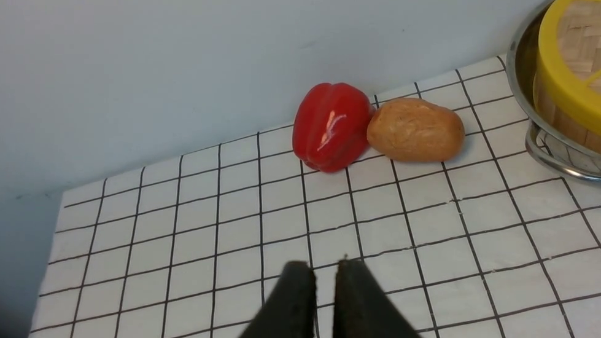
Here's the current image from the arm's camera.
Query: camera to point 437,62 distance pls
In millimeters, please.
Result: That's 610 mm.
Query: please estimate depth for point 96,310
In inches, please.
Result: 21.2 in, roughly.
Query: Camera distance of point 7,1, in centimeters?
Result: That's 50.2 cm.
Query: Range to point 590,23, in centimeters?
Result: Roughly 46.5 cm.
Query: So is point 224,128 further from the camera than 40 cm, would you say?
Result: Yes.
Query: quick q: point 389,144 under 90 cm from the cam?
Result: Yes.
